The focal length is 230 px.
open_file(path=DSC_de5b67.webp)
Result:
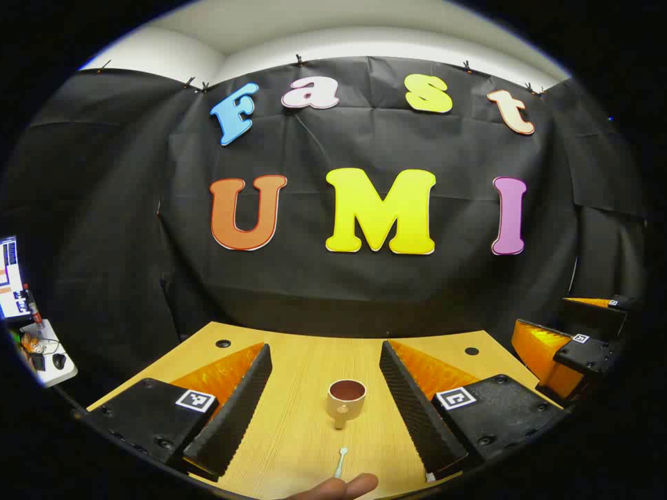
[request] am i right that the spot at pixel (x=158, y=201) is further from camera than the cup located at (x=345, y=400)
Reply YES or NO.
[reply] YES
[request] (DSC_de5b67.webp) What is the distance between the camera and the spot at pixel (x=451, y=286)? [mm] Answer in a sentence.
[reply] The spot at pixel (x=451, y=286) is at a depth of 657mm.
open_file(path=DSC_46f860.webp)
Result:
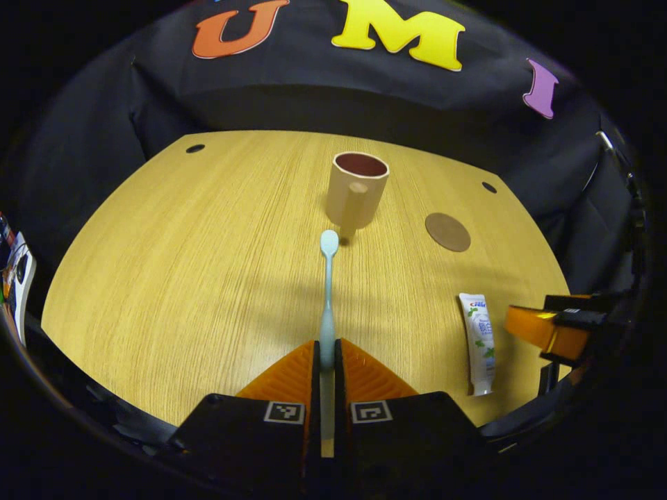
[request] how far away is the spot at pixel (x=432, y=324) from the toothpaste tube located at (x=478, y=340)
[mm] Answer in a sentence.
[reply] The distance separating the toothpaste tube located at (x=478, y=340) and the spot at pixel (x=432, y=324) is roughly 63mm.
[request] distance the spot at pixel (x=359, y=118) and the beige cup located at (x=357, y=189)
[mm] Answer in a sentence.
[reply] The estimated distance from the beige cup located at (x=357, y=189) to the spot at pixel (x=359, y=118) is 438mm.
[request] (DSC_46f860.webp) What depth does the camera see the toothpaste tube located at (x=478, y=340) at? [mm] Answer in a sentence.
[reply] The z-distance from the camera to the toothpaste tube located at (x=478, y=340) is 197mm.
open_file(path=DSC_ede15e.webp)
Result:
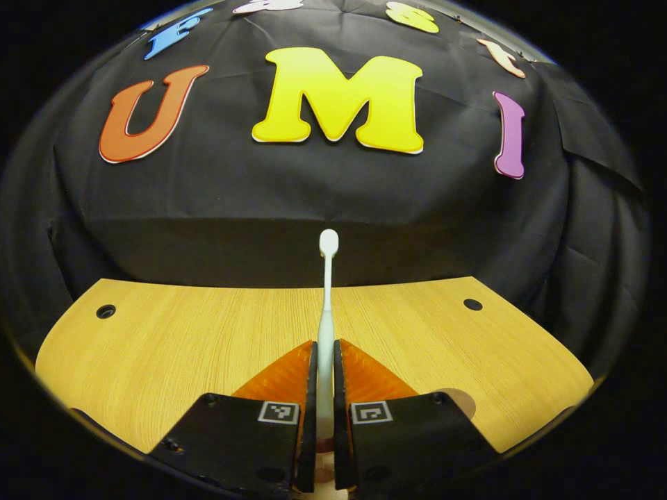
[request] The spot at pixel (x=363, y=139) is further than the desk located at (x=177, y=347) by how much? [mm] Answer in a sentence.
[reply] The depth of the spot at pixel (x=363, y=139) exceeds that of the desk located at (x=177, y=347) by 136mm.
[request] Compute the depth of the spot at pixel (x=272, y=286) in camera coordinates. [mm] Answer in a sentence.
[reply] Measured from the camera, the spot at pixel (x=272, y=286) is 465mm away.
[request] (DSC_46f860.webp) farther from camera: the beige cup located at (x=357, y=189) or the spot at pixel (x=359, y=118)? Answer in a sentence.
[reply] Comparing the spot at pixel (x=359, y=118) and the beige cup located at (x=357, y=189), the more distant object is the spot at pixel (x=359, y=118).
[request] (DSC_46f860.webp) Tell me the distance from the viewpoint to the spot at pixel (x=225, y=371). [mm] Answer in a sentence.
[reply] The spot at pixel (x=225, y=371) has a depth from the camera of 170mm.
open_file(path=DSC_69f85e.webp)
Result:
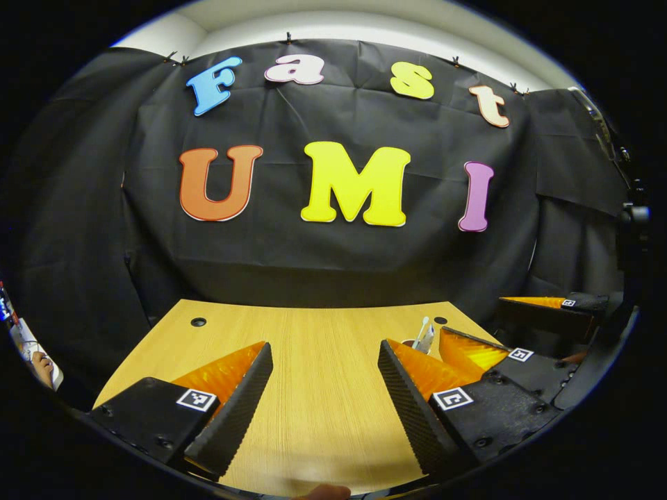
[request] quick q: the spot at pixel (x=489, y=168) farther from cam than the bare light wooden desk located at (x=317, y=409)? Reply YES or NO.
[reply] YES
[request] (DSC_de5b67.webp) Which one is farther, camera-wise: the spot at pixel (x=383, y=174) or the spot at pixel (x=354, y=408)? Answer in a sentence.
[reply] Of the spot at pixel (x=383, y=174) and the spot at pixel (x=354, y=408), the more distant from the viewpoint is the spot at pixel (x=383, y=174).
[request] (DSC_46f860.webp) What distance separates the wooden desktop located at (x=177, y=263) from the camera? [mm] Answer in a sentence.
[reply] The distance from the camera to the wooden desktop located at (x=177, y=263) is 238mm.
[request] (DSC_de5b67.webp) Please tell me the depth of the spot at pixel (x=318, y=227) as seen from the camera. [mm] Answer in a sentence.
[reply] The depth of the spot at pixel (x=318, y=227) is 684mm.
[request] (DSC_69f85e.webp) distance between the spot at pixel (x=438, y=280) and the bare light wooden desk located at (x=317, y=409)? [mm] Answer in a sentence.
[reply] Going straight from the spot at pixel (x=438, y=280) to the bare light wooden desk located at (x=317, y=409) covers 512mm.
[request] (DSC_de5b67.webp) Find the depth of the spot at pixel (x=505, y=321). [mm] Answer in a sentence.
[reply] The z-distance from the camera to the spot at pixel (x=505, y=321) is 632mm.
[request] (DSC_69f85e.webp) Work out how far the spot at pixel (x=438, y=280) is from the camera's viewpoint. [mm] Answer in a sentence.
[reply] Relative to the camera, the spot at pixel (x=438, y=280) sits at a depth of 597mm.
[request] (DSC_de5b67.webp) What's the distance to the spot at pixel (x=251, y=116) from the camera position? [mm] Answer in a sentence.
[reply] In camera coordinates, the spot at pixel (x=251, y=116) has a depth of 679mm.
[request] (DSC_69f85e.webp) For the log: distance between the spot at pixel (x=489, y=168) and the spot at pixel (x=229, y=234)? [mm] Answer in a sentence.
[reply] The Euclidean distance from the spot at pixel (x=489, y=168) to the spot at pixel (x=229, y=234) measures 754mm.
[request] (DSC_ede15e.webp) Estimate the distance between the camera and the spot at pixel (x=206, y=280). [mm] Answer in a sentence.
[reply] The distance from the camera to the spot at pixel (x=206, y=280) is 427mm.
